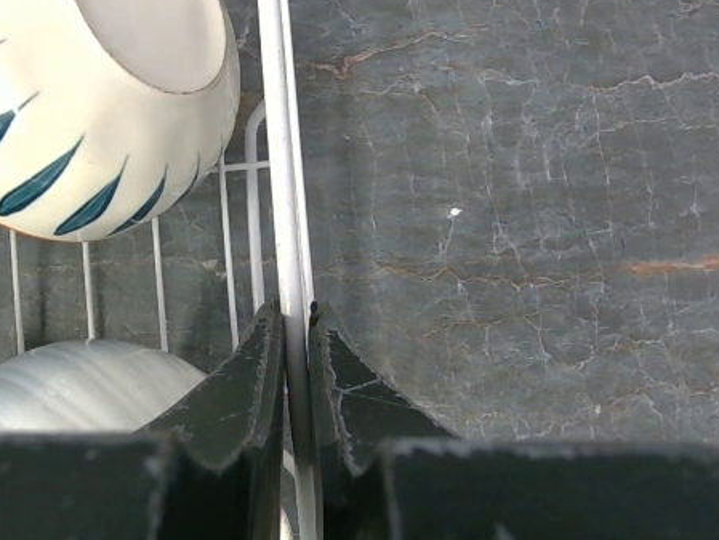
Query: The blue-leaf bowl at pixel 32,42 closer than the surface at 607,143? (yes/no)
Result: Yes.
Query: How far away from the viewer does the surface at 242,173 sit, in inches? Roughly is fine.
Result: Roughly 11in.
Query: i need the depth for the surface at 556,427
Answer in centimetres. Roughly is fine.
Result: Roughly 28cm.
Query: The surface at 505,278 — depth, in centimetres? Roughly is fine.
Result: Roughly 28cm.
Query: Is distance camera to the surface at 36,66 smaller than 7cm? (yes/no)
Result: No.
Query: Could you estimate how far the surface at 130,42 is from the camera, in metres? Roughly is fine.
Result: Roughly 0.15m.
